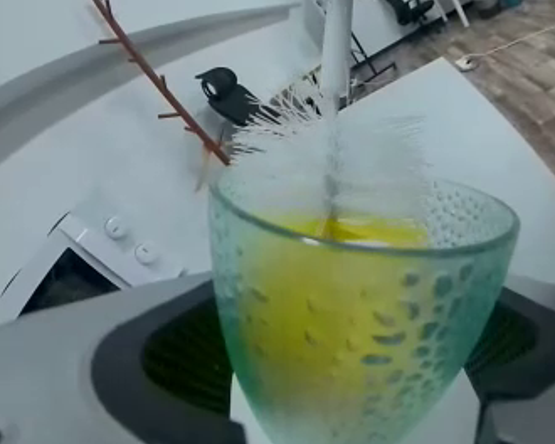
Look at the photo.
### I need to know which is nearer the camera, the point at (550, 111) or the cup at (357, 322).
The cup at (357, 322)

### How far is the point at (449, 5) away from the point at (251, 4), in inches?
114 in

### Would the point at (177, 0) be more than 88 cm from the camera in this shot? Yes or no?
Yes

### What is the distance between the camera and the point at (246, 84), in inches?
65 in

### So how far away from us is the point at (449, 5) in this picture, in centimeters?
213 cm

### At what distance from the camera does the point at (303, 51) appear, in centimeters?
261 cm

